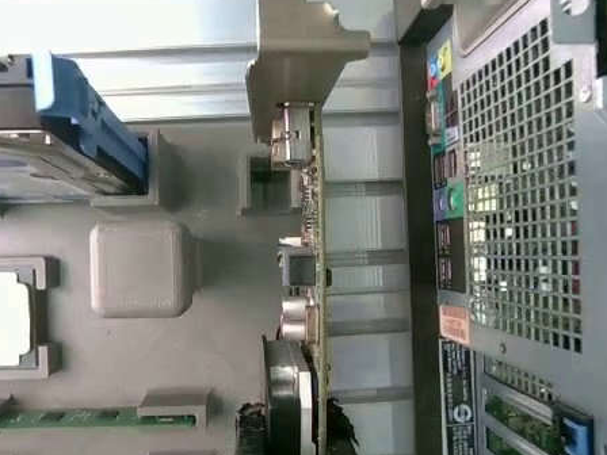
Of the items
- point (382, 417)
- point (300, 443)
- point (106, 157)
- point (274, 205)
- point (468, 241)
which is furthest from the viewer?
point (382, 417)

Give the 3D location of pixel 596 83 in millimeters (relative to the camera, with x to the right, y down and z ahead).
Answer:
(86, -42, 165)

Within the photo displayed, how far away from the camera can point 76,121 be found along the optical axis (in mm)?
153

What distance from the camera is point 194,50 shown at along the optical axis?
12.15 inches

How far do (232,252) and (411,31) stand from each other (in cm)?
15.1

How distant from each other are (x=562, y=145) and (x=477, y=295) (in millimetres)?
89

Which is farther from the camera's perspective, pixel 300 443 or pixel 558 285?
pixel 558 285

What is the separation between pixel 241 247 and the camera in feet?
0.99

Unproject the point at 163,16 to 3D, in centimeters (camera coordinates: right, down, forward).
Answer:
(-8.0, -12.0, 30.8)

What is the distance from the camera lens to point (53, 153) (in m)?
0.17

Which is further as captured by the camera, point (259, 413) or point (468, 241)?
point (468, 241)

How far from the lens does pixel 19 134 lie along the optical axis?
14.7 centimetres

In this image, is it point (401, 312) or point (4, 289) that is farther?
point (401, 312)

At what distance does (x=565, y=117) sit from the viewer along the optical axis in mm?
178

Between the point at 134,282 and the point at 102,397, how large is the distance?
6.52 inches

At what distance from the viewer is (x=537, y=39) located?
0.20m

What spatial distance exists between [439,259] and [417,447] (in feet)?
0.35

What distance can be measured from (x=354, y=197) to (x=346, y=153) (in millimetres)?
25

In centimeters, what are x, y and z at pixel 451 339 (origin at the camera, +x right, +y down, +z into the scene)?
(7.8, 5.9, 28.1)

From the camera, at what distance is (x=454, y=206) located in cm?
27.2

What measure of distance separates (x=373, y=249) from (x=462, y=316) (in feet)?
0.22

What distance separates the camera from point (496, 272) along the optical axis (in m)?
0.23

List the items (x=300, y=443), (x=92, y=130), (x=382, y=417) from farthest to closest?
1. (x=382, y=417)
2. (x=92, y=130)
3. (x=300, y=443)
